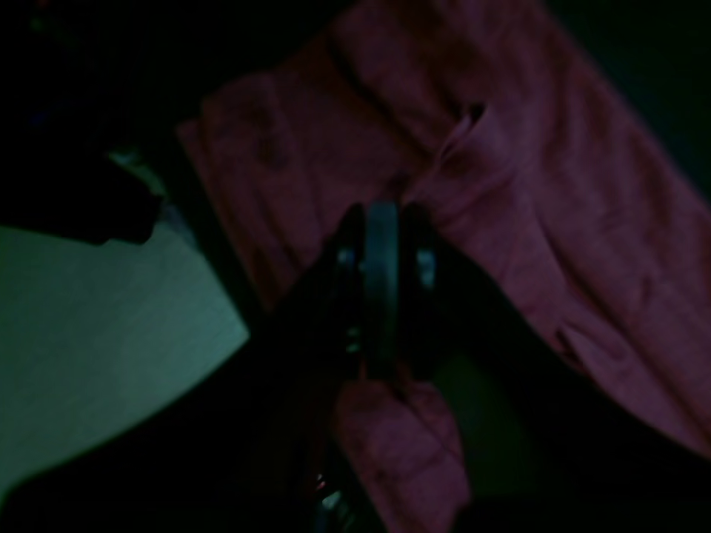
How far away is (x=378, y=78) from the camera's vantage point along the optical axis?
21.5cm

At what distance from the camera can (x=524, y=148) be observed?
0.198 m

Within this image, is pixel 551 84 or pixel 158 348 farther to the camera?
pixel 158 348

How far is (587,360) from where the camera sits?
7.05 inches

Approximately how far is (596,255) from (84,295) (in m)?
1.262

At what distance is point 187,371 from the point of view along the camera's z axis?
1.054 metres

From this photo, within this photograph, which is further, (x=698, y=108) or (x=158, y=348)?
(x=158, y=348)

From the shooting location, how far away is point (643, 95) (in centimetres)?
18.8

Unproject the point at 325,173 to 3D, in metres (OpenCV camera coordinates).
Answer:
(-0.016, -0.051, 0.224)

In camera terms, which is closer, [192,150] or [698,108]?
[698,108]

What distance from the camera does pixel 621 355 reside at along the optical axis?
0.180 metres

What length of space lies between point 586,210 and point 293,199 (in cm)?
15.2

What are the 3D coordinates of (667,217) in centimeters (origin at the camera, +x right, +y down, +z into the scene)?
(15.2, -2.4, 18.3)

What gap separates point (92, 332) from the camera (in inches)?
44.33

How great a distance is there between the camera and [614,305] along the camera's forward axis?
187 mm

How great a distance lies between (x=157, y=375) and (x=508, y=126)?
1.101 m

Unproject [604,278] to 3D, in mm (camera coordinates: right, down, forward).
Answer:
(122, 6, 188)

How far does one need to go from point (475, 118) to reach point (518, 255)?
0.241 feet

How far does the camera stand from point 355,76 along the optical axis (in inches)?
8.71

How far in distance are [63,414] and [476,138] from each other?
132.4cm

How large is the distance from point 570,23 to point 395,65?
9.3 cm

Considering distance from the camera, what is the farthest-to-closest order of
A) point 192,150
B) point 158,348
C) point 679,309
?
point 158,348
point 192,150
point 679,309

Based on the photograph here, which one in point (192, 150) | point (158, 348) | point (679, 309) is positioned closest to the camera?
point (679, 309)
